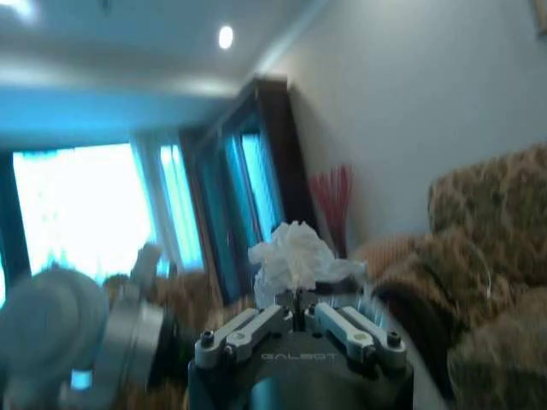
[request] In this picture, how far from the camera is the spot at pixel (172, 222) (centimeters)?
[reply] 365.0 cm.
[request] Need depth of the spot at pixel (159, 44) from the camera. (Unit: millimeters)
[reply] 2625 mm.
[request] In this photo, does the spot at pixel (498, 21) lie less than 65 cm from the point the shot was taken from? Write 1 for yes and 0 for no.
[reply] 0
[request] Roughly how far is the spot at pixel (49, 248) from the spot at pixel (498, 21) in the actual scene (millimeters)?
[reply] 4046 mm.
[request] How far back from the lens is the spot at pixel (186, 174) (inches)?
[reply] 150.6 in.
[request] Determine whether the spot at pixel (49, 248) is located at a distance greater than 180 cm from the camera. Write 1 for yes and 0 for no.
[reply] 1
